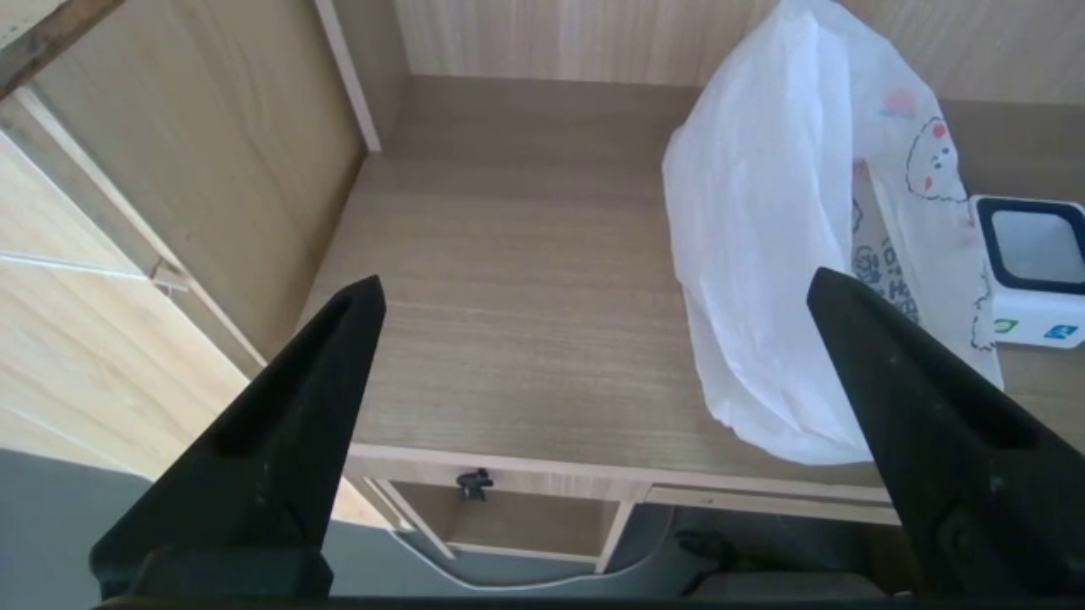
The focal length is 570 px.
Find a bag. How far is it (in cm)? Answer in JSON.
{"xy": [797, 255], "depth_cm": 34.8}
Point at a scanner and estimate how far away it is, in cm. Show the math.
Location: (1034, 255)
Endpoints: (1027, 199), (1027, 344)
Size in the image = 344 − 199 = 145 px
Physical size ≈ 12.3 cm
Depth = focal length × physical size ÷ size in the image = 570 × 12.3 ÷ 145 = 48.4 cm
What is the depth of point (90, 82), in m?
0.312
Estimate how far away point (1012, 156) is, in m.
0.604
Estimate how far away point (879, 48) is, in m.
0.448
